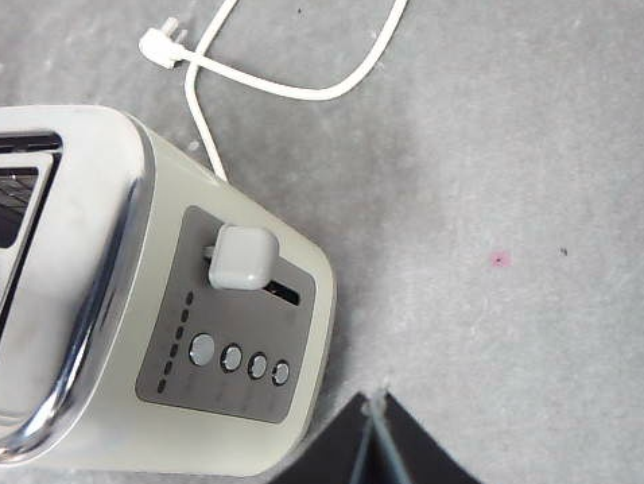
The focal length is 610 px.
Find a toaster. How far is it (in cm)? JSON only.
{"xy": [138, 318], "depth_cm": 23.4}
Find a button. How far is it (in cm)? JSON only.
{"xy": [201, 352], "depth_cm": 26.4}
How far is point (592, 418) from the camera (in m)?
0.309
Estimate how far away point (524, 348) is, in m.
0.332
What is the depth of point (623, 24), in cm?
36.5
